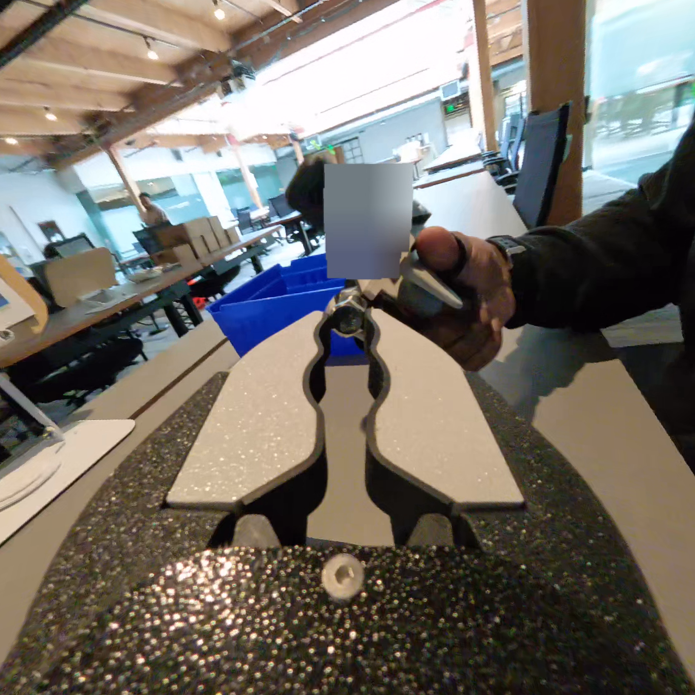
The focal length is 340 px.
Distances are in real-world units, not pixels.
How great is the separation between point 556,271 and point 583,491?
0.316 meters

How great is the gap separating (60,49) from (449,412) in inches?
261.16

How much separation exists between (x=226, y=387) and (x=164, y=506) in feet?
0.110

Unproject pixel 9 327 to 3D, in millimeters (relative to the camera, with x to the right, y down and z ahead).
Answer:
(-441, -24, 446)

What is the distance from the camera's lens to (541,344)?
0.372 m

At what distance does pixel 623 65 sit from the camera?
3546mm

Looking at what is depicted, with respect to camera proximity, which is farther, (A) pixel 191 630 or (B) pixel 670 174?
(B) pixel 670 174

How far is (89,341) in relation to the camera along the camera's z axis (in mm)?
1640

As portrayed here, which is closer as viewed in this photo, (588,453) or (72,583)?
(72,583)

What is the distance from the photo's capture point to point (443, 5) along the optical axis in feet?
16.020

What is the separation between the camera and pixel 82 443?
45.7cm

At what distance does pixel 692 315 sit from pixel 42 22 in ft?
17.329

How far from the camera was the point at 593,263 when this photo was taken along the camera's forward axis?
12.97 inches

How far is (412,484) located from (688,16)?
14.477ft

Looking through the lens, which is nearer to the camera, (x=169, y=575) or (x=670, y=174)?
(x=169, y=575)

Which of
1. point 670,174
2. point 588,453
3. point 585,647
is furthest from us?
point 670,174

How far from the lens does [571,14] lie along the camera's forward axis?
119.8 centimetres

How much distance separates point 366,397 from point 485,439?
299 mm

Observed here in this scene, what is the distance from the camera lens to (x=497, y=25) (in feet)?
16.325

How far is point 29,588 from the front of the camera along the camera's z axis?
0.274m

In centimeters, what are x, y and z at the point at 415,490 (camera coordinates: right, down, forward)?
(1.3, 2.8, 6.7)

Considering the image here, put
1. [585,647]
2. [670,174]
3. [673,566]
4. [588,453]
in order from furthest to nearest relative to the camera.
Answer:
[670,174] > [588,453] > [673,566] > [585,647]

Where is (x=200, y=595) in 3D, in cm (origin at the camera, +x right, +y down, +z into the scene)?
(-2.0, 3.5, 4.8)
